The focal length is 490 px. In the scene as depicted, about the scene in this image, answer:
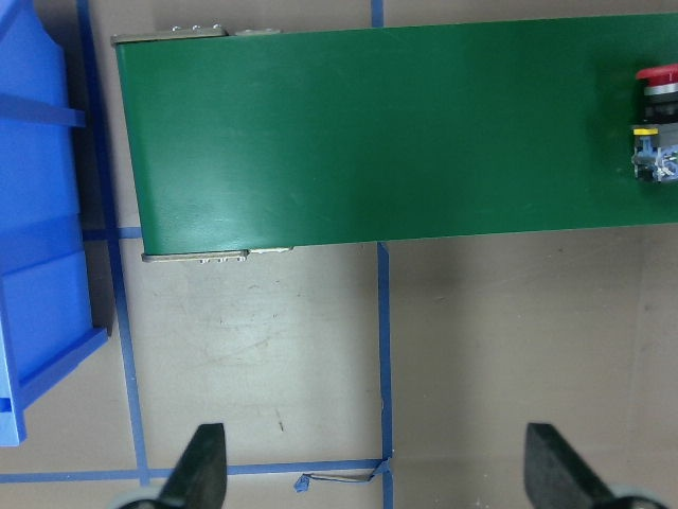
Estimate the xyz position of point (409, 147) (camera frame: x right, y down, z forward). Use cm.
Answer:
(4.9, -7.9, 35.8)

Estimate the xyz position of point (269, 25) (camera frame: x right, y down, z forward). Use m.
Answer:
(-0.059, -0.190, 0.405)

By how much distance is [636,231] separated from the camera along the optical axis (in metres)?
0.444

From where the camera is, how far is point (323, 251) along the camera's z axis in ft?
1.453

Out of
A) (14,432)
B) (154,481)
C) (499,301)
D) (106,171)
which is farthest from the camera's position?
(154,481)

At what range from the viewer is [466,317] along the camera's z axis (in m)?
0.457

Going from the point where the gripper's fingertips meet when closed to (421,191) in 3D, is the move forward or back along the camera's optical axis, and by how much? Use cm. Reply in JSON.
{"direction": "forward", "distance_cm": 20.3}

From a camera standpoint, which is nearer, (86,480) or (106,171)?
(106,171)

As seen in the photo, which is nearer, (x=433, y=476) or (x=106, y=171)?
(x=106, y=171)

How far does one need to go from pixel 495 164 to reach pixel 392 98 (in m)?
0.090

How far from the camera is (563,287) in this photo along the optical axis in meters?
0.453

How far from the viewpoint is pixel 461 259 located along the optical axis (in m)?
0.446

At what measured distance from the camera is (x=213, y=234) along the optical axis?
0.367 meters

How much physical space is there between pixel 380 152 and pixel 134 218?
229mm

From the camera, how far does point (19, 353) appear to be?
1.103 feet

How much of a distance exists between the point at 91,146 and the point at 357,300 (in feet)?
0.878

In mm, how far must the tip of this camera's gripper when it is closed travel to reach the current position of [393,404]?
326

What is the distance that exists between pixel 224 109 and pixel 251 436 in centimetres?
30.6

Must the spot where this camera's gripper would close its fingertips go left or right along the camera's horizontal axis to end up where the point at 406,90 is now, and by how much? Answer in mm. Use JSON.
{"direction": "right", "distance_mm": 34}

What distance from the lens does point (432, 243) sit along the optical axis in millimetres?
443

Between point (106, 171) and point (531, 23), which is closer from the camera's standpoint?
point (531, 23)

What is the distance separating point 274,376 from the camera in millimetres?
465

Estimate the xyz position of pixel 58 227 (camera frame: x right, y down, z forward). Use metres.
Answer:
(-0.226, -0.023, 0.392)

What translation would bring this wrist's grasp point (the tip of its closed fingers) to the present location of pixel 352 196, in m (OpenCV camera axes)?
(-0.005, -0.102, 0.203)

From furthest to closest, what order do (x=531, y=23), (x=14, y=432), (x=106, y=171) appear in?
(x=106, y=171)
(x=531, y=23)
(x=14, y=432)

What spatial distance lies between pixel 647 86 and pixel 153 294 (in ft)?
1.419

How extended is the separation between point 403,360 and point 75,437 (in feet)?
1.065
